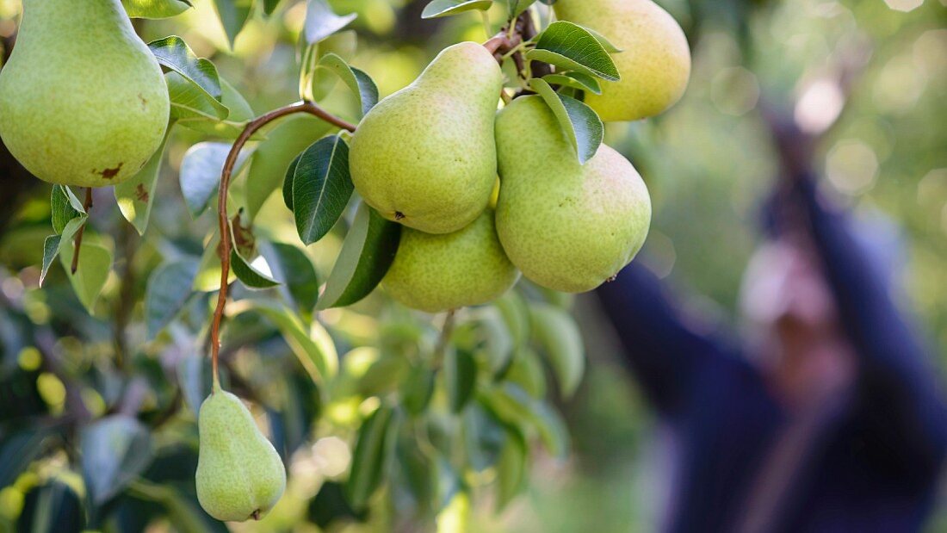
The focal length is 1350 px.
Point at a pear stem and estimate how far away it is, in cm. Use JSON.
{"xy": [224, 206], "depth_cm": 58.8}
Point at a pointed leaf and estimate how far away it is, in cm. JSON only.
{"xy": [321, 188], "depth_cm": 62.3}
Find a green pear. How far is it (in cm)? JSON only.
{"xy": [565, 203], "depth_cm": 59.1}
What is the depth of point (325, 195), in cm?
62.3
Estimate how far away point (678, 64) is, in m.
0.655
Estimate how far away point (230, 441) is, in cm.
56.7
